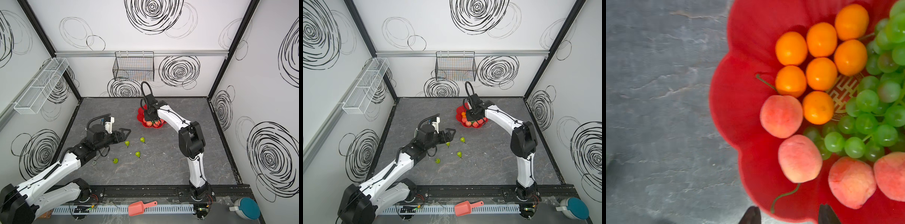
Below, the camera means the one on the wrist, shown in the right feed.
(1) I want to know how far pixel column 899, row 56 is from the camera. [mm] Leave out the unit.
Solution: 121
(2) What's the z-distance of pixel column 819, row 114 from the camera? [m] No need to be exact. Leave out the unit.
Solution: 0.16
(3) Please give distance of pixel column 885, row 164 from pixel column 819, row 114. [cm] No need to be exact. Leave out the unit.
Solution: 7
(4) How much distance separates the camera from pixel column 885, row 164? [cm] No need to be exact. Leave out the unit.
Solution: 13
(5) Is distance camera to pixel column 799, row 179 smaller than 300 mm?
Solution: yes
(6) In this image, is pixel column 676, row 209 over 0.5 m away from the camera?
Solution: no
